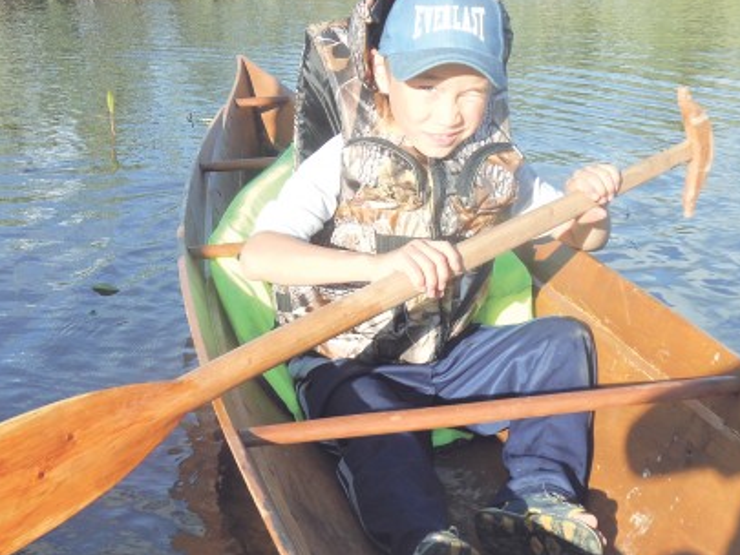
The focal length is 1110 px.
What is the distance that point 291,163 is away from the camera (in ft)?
14.5

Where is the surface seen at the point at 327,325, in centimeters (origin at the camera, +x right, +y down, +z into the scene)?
(-10, 11, 260)

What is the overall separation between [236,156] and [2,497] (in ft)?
11.0

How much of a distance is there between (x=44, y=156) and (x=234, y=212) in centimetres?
365

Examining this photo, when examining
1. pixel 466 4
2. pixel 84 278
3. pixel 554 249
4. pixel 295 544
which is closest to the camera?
pixel 295 544

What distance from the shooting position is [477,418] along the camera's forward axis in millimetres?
2704

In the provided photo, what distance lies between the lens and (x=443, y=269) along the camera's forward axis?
256 centimetres

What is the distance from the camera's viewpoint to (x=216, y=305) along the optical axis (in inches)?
144

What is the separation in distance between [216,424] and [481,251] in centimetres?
177

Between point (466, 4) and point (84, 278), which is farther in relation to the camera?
point (84, 278)

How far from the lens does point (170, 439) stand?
4.02m

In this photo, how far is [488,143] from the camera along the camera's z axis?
3156 mm

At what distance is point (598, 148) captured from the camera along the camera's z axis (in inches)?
293

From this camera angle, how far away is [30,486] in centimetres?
262

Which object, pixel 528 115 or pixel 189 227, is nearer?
pixel 189 227

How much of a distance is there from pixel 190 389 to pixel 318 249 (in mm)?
512

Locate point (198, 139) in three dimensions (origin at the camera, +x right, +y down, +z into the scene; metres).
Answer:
(-1.20, -0.97, 7.89)

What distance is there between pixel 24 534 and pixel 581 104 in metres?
6.72

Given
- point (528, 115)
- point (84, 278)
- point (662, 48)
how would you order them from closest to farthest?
point (84, 278), point (528, 115), point (662, 48)

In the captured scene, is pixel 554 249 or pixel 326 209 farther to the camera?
pixel 554 249

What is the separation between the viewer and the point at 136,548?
3373 millimetres

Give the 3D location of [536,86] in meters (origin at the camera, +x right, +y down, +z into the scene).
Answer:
(1.40, -1.60, 9.28)

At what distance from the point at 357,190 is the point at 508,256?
83 cm
